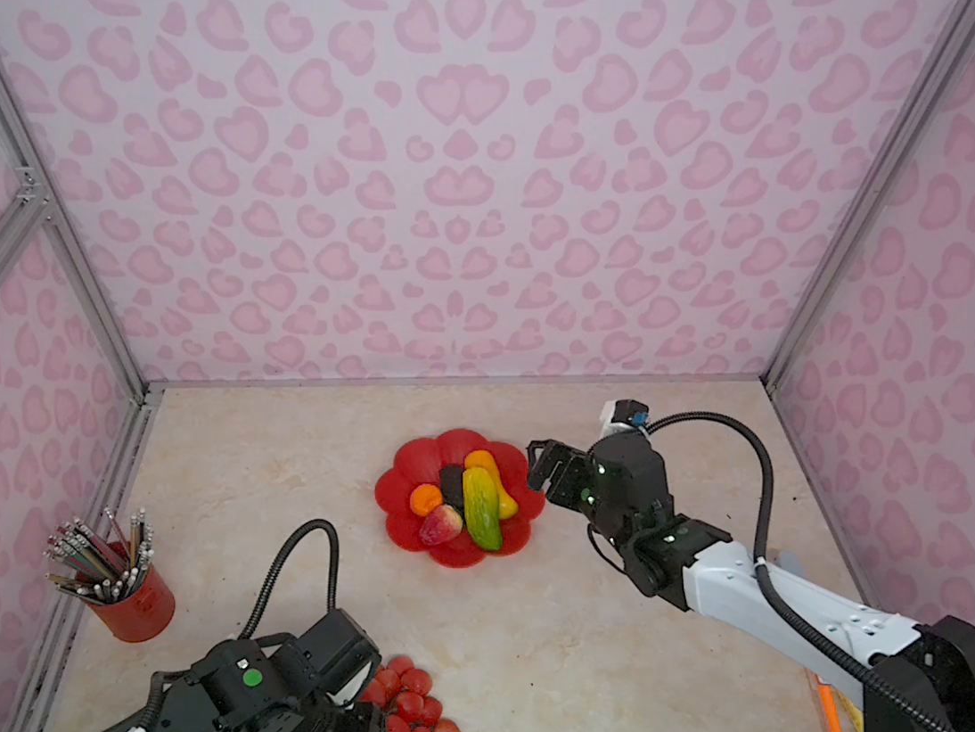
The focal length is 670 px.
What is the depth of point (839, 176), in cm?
97.0
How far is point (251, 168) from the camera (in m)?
0.960
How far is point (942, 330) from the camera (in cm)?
89.3
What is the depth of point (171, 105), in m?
0.892
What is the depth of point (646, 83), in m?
0.882
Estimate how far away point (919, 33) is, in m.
0.829
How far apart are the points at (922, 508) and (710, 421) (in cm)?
44.3
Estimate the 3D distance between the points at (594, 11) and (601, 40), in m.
0.039
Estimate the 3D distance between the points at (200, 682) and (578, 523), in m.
0.668
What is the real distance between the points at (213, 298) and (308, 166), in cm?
29.7
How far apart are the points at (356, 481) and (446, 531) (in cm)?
19.3
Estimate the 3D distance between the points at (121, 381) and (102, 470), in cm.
17.0
